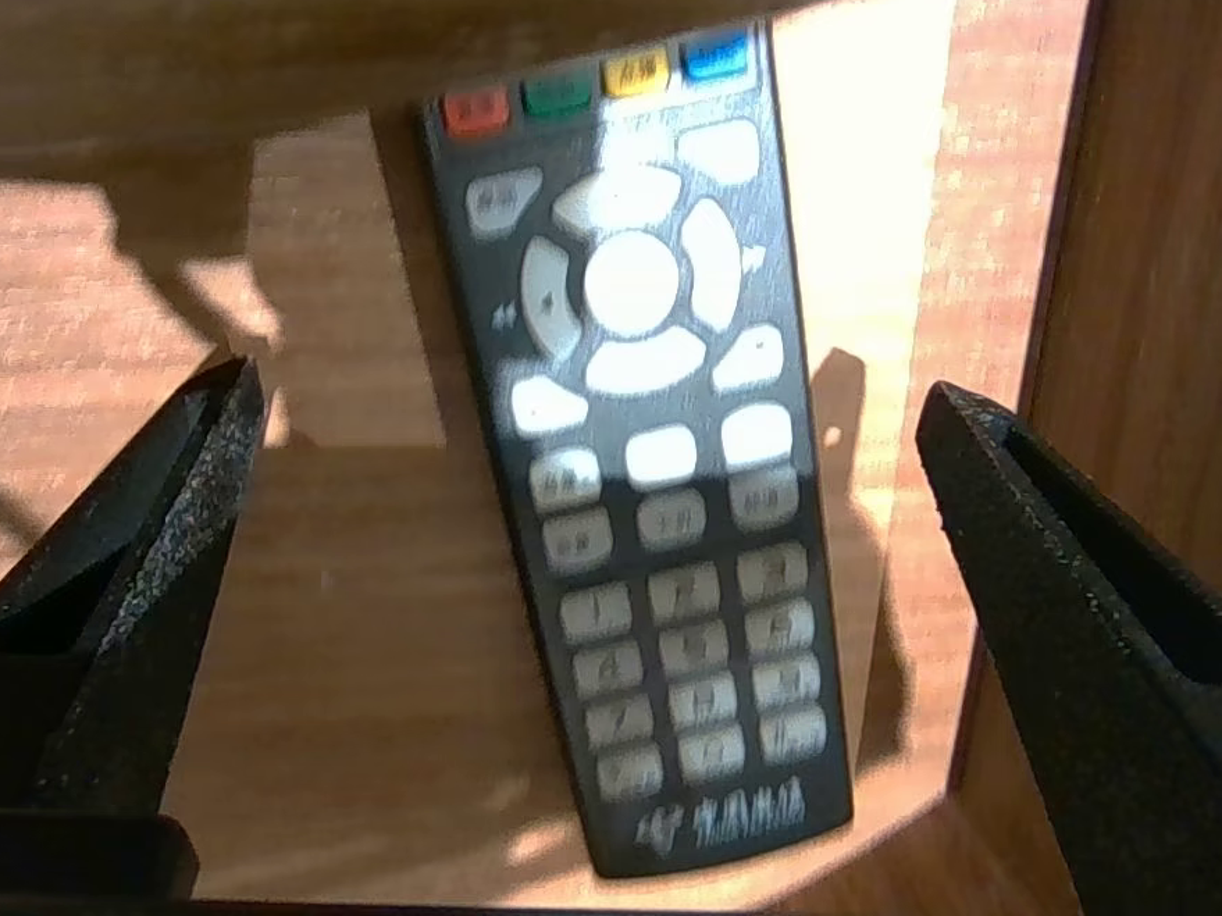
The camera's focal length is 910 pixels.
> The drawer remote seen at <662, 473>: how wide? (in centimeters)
Approx. 5.2 cm
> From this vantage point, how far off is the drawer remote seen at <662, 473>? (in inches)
Approx. 5.8 in
